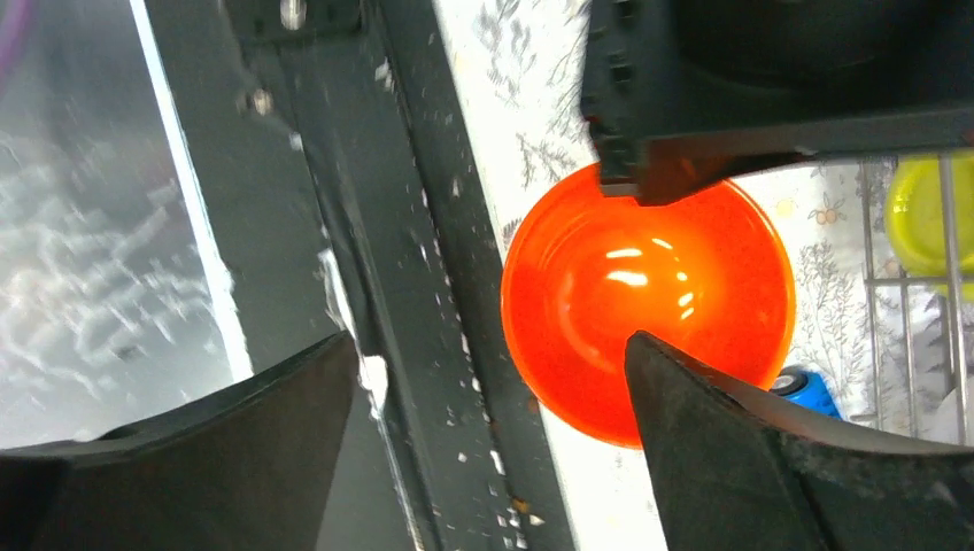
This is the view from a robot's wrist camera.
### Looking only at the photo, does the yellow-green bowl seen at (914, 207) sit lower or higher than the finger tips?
The yellow-green bowl seen at (914, 207) is higher in the photo.

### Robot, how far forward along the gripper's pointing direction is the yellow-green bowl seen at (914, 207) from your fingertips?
I'd say 12.2 centimetres.

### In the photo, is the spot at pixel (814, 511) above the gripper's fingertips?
No.

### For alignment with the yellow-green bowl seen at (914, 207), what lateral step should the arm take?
It's 23.3 centimetres to the right.

